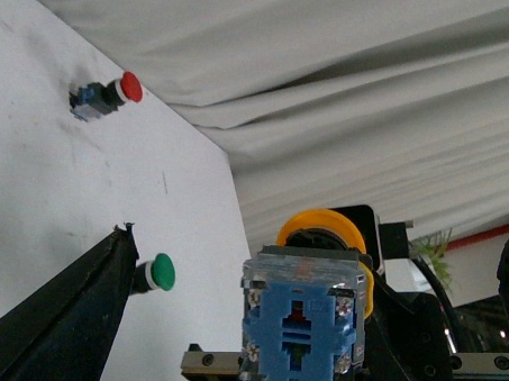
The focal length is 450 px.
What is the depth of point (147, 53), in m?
0.630
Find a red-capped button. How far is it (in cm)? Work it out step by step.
Location: (110, 93)
Edges: (70, 108), (141, 85)
Apparent size = √((141 − 70)² + (108 − 85)²) = 75 px
Real size ≈ 8.3 cm
Distance = focal length × real size ÷ apparent size = 450 × 8.3 ÷ 75 = 49.8 cm
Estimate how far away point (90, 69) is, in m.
0.575
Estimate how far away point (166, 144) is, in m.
0.734
